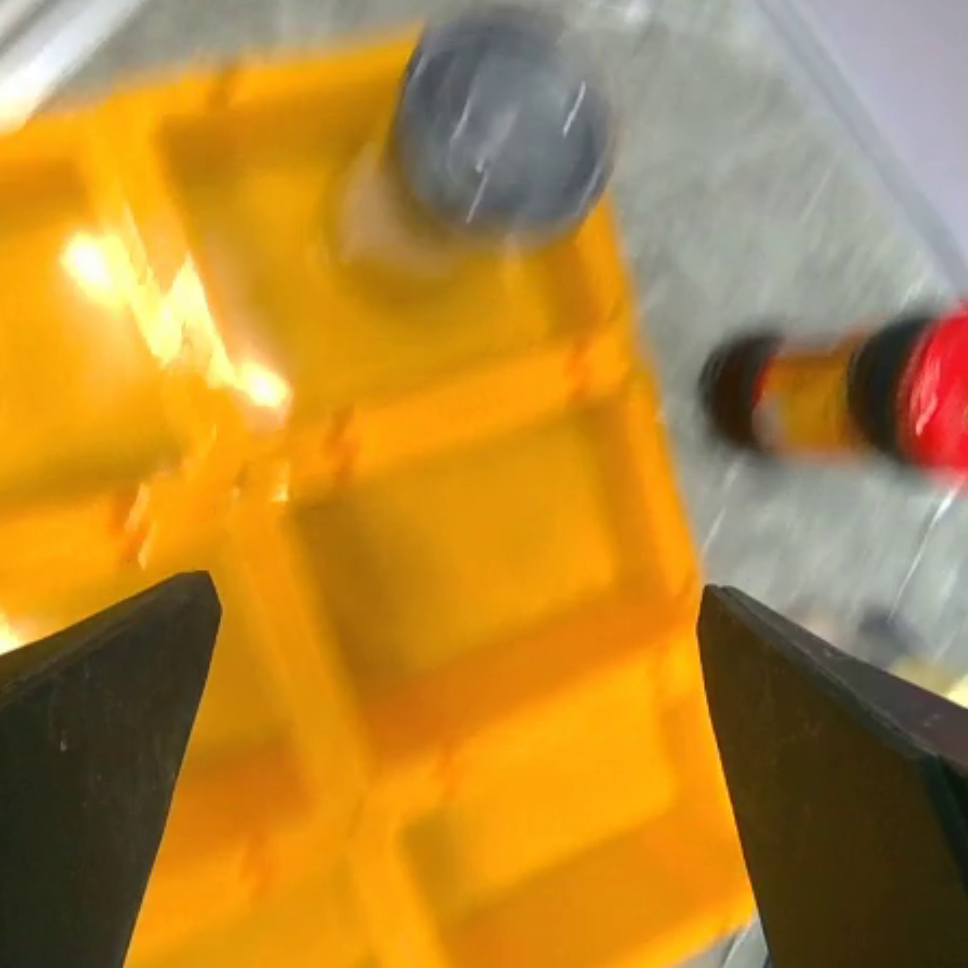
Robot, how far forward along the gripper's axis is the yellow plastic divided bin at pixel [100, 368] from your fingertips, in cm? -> 15.3 cm
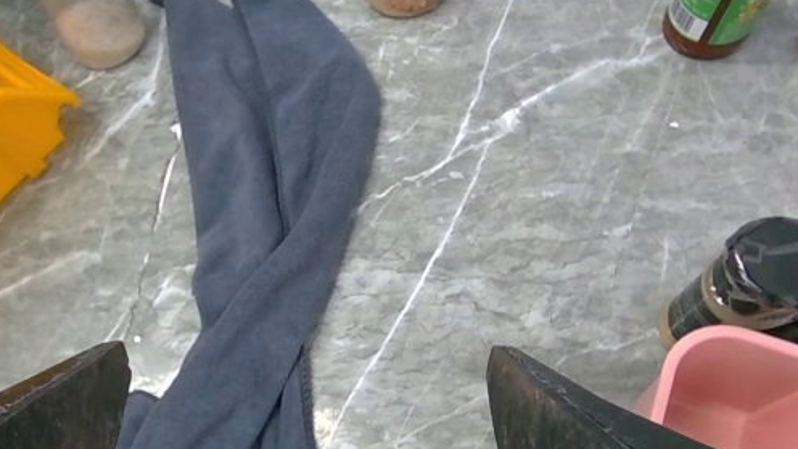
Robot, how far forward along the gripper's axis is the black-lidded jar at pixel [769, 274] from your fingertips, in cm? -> 8.5 cm
